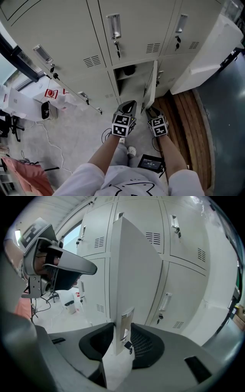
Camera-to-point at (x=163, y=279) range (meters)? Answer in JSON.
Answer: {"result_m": 0.231}
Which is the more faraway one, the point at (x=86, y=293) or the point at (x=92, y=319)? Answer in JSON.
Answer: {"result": "point at (x=92, y=319)"}
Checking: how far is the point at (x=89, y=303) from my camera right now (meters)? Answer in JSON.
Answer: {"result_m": 0.452}
